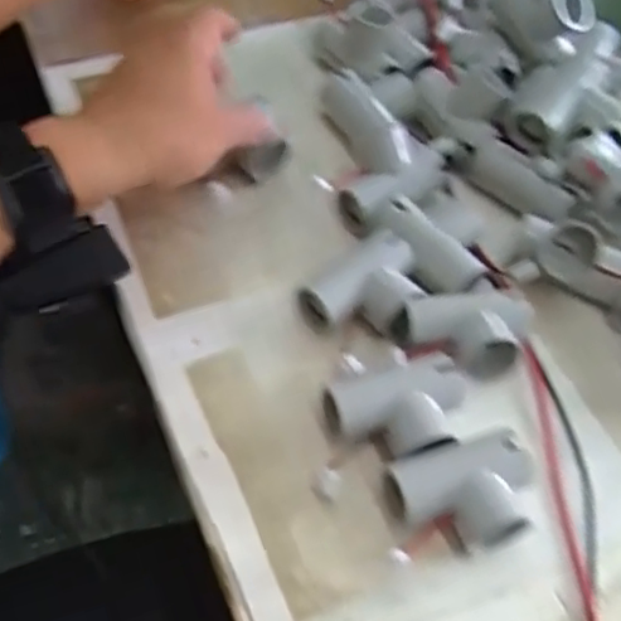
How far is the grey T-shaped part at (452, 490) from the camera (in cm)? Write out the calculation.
Endpoints: (383, 478), (532, 478)
Real size ≈ 7.8 cm
Size in pixels = 532 - 383 = 149 px
Focal length ≈ 770 px
Depth = focal length · real size / size in pixels = 770 · 7.8 / 149 = 40.3 cm
